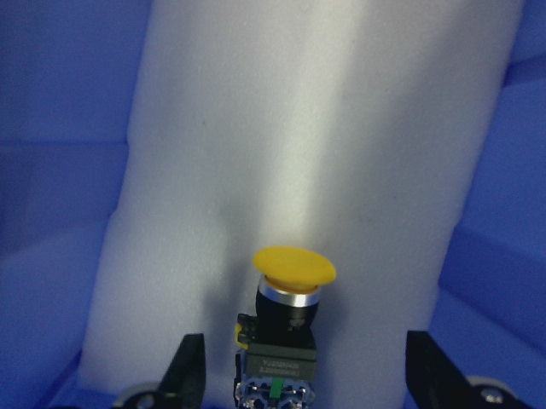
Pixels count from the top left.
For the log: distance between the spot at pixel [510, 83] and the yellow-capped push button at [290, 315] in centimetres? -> ~15.4 cm
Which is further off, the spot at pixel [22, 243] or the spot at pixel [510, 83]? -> The more distant is the spot at pixel [510, 83].
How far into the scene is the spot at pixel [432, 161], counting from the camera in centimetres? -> I'd estimate 20.2 cm.
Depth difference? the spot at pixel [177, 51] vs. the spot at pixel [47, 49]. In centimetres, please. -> It's 7.8 cm farther away.
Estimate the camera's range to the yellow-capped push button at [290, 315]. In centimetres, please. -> The yellow-capped push button at [290, 315] sits about 17.8 cm away.
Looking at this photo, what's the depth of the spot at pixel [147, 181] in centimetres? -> Somewhere near 19.5 cm.
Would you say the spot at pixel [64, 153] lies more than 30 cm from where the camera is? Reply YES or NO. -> NO
